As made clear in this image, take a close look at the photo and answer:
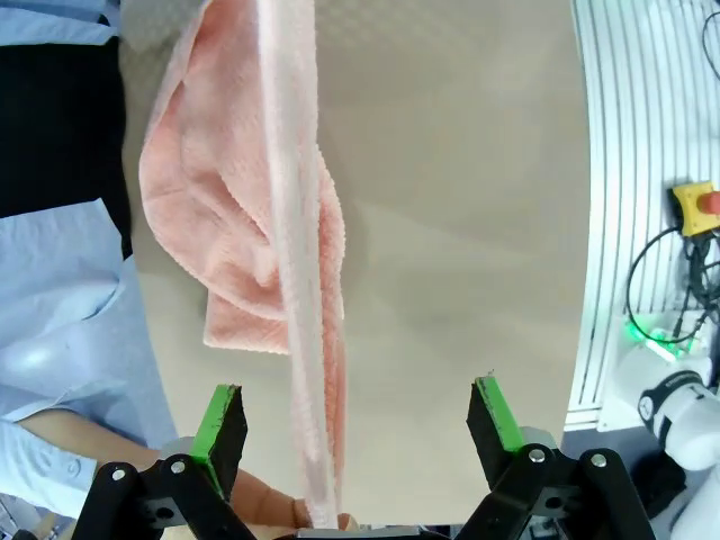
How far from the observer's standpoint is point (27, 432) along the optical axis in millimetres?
209

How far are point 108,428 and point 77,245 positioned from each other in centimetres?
25.8

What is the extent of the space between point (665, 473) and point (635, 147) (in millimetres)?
1956

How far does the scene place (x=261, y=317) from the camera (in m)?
0.50

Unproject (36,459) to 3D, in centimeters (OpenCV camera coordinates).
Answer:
(-22.3, 12.7, 19.7)

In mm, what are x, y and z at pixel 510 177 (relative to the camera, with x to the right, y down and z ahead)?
(173, -113, 435)

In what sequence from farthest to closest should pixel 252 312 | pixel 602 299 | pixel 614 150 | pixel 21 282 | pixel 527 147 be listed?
pixel 602 299, pixel 614 150, pixel 252 312, pixel 527 147, pixel 21 282

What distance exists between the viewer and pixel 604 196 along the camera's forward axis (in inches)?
22.18

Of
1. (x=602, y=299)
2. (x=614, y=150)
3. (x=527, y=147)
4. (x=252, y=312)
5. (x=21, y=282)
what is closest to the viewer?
(x=21, y=282)

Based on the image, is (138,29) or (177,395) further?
(177,395)

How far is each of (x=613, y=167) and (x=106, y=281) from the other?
2.409 feet

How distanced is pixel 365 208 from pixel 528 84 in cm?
24.2

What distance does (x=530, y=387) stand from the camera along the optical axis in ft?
1.64

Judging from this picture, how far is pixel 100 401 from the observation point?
263mm

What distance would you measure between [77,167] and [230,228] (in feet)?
0.71

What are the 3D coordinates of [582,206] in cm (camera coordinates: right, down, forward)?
(26.6, -8.3, 43.1)

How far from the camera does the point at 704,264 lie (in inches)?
21.82

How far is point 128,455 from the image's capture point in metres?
0.22

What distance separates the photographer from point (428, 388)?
0.52 m

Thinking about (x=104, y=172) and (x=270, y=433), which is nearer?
(x=104, y=172)

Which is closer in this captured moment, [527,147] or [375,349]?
[527,147]

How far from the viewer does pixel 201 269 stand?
1.651ft

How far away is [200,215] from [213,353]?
0.19 meters
